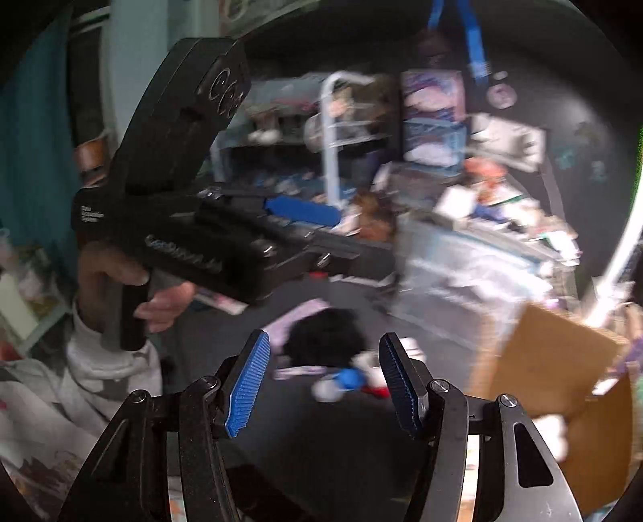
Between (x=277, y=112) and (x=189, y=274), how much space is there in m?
0.391

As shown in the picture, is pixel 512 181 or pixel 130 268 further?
pixel 512 181

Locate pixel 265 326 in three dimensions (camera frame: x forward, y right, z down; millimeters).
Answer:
(395, -91, 86)

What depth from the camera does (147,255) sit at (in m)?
0.084

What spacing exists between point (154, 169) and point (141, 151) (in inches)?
0.51

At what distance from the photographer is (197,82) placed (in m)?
0.076

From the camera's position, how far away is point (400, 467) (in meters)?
0.201

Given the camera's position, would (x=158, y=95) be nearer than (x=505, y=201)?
Yes

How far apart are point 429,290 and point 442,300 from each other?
26 mm

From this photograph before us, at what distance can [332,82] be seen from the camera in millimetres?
280

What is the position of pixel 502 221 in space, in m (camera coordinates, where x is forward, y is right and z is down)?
(0.300, 0.279, -0.081)

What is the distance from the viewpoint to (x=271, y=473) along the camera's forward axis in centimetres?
20.7

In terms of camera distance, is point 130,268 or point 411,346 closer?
point 130,268

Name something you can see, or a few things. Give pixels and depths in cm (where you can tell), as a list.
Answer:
- blue-capped white bottle (342, 382): 29.2 cm
- open cardboard box (543, 361)

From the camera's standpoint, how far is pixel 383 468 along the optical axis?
20.5 centimetres

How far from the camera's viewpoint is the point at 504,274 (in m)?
0.286

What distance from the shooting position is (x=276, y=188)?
0.517m

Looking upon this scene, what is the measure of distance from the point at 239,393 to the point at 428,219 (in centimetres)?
39.7
